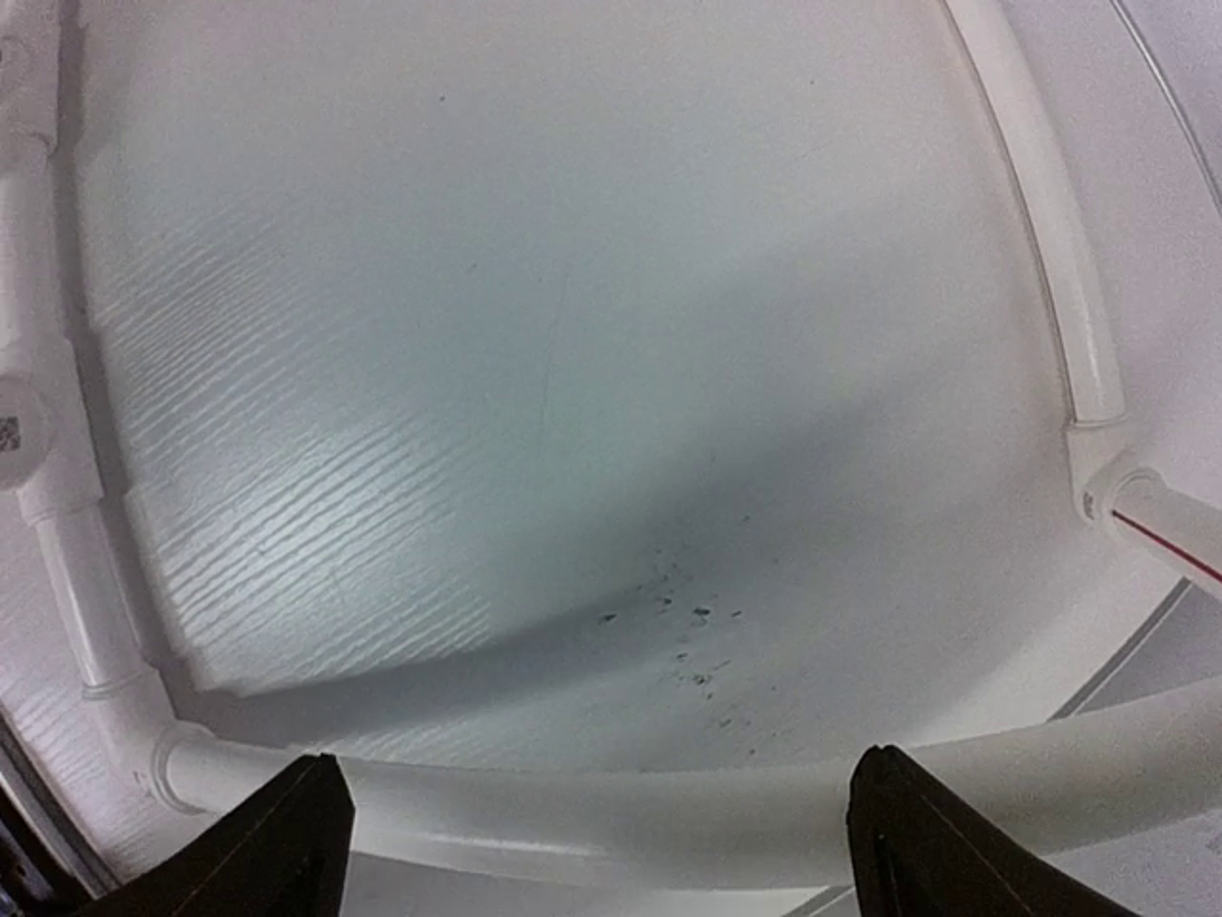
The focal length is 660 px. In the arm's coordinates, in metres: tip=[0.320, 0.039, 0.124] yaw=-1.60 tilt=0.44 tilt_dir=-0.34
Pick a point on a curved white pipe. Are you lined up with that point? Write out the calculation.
Curved white pipe: pixel (629, 812)
Where the gripper would land: (550, 595)
Error right in the image ~ 0.008 m
Error up in the image ~ -0.019 m
Image right, in the arm's axes = (cos(yaw), sin(yaw)) = (cos(-1.60), sin(-1.60)) = (-0.029, -1.000)
Image up, in the arm's axes = (-sin(yaw), cos(yaw)) = (1.000, -0.029)
Move = error right * image right + error up * image up = 0.008 * (-0.029, -1.000) + (-0.019) * (1.000, -0.029) = (-0.019, -0.007) m
New position = tip + move = (0.320, 0.039) + (-0.019, -0.007) = (0.301, 0.032) m
Length of the move = sqrt((-0.019)**2 + (-0.007)**2) = 0.02025 m
Lined up (within 0.02 m)? 0.02025 >= 0.02, so no
